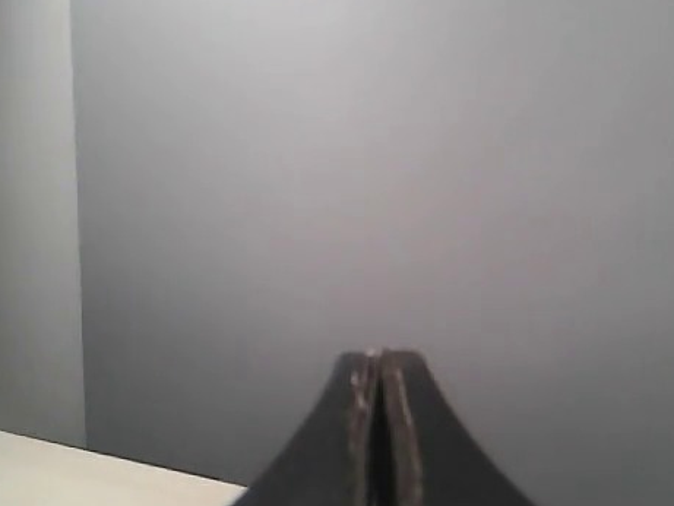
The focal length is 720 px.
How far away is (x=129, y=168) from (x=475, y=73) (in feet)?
1.368

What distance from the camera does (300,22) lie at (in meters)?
0.736

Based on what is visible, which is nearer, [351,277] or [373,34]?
[373,34]

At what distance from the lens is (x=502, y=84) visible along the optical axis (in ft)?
2.245

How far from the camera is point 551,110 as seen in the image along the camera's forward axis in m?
0.675

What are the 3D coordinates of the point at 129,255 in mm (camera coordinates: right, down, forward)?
(-248, 2, 887)

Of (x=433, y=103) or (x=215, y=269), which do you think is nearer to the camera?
(x=433, y=103)

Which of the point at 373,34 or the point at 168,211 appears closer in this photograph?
the point at 373,34

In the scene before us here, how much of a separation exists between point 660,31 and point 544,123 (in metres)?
0.129

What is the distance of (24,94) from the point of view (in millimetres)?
861

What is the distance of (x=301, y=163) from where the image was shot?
2.554 feet

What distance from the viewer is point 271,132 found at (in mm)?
781

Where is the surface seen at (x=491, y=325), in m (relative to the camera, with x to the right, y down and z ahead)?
(0.163, 0.076, 0.754)

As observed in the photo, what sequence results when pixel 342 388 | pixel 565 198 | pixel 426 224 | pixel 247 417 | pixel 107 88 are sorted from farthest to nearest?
pixel 247 417 → pixel 107 88 → pixel 426 224 → pixel 565 198 → pixel 342 388

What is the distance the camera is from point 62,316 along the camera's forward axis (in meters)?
0.943

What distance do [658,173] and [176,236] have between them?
531 mm

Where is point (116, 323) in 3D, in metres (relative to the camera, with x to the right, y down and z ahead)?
(-0.271, 0.086, 0.922)

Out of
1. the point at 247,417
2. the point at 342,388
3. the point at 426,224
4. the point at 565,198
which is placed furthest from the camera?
the point at 247,417

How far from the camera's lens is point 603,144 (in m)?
0.668

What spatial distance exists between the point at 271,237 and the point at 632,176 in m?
0.388

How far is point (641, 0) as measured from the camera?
62.5 cm

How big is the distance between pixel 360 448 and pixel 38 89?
0.869m

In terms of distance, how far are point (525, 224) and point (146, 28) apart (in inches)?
18.07
